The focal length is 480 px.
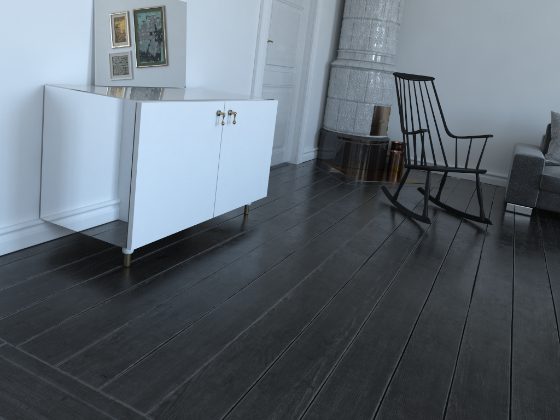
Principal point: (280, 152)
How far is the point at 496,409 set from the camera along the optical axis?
1452 mm

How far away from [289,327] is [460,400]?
1.99 feet

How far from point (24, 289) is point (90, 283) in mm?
231

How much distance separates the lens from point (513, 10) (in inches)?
188

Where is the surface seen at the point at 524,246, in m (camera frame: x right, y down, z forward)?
(1.55, 0.60, 3.06)

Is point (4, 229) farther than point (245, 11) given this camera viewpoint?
No

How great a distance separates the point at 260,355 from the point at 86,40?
5.31ft

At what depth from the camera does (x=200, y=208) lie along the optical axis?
2.39 m

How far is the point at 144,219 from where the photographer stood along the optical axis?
202 cm

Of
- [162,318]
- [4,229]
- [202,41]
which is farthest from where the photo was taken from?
[202,41]

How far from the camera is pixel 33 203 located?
217cm

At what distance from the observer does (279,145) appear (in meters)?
4.53

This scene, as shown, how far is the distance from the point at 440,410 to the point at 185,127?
1.45 m

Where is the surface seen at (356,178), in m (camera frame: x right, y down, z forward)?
(0.72, 0.24, 4.48)

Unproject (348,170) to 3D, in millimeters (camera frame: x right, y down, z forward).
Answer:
(687, 178, 4823)

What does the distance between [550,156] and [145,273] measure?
3626 mm

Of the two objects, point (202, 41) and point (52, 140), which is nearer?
point (52, 140)

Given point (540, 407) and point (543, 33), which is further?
point (543, 33)

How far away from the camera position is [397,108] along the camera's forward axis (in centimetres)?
538

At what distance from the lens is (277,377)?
4.85ft

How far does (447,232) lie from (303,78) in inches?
84.6

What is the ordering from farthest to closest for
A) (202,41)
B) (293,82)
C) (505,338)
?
(293,82), (202,41), (505,338)

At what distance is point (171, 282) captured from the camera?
2.01 meters
